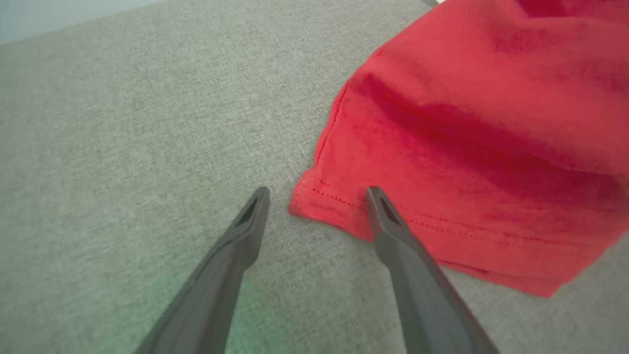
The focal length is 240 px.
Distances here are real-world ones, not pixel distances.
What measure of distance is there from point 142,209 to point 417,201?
0.407ft

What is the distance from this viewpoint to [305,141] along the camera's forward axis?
0.121 metres

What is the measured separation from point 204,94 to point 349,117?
8.1 cm

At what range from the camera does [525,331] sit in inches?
3.90

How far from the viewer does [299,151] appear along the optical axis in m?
0.118

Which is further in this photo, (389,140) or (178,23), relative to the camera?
(178,23)

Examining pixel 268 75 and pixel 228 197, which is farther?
pixel 268 75

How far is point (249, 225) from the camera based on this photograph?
8.3 cm

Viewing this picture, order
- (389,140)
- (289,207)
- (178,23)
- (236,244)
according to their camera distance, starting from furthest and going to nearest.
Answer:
(178,23) → (389,140) → (289,207) → (236,244)

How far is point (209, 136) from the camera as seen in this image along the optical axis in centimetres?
11.7

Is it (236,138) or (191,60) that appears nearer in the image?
(236,138)

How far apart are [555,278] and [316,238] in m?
0.111

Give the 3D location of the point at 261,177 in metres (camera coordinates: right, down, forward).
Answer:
(-0.026, -0.005, 0.110)

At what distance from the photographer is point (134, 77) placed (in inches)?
5.11

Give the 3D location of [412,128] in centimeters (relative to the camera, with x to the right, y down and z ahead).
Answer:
(5.0, -3.1, 12.3)

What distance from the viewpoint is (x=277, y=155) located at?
0.382 feet

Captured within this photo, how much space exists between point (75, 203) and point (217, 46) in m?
0.118

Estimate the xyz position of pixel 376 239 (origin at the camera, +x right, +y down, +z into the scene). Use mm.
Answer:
(23, 20, 90)

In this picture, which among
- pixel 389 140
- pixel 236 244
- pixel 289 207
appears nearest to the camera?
pixel 236 244

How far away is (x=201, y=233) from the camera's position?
0.319ft

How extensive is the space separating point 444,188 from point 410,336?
7.6 cm

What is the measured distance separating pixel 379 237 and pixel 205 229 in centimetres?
7.1

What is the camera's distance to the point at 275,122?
0.125 m
